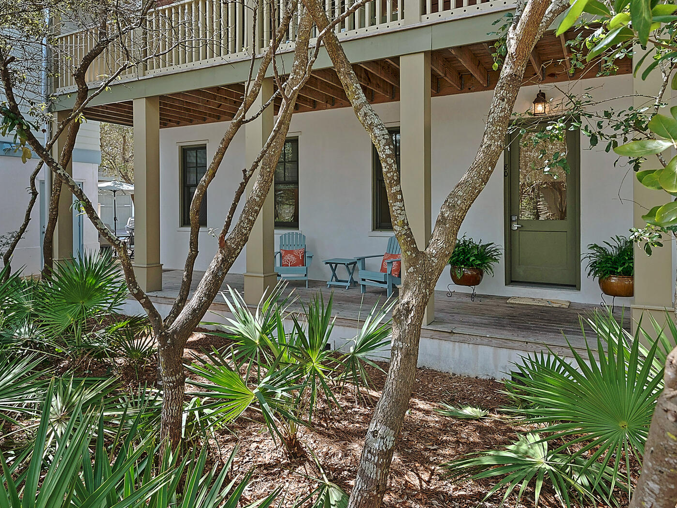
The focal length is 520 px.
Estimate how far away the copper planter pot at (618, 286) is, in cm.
587.9
